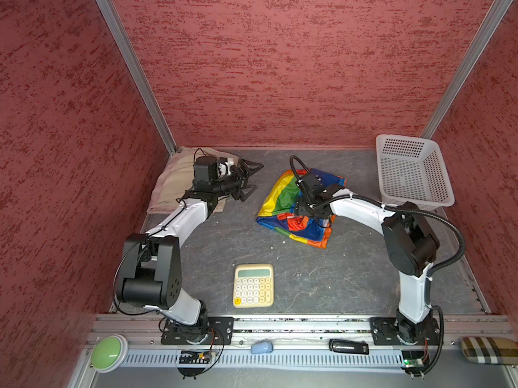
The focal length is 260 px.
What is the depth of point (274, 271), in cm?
85.9
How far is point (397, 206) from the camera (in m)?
0.562
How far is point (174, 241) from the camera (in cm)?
46.8
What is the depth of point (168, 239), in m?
0.471
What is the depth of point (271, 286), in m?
0.820
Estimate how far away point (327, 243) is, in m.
0.919
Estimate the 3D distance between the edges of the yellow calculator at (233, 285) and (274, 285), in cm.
12.9
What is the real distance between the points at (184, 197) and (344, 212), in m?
0.413
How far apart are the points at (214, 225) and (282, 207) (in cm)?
27.1
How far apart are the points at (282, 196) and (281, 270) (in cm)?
27.3
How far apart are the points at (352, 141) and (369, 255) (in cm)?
56.0
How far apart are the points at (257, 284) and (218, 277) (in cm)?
13.9
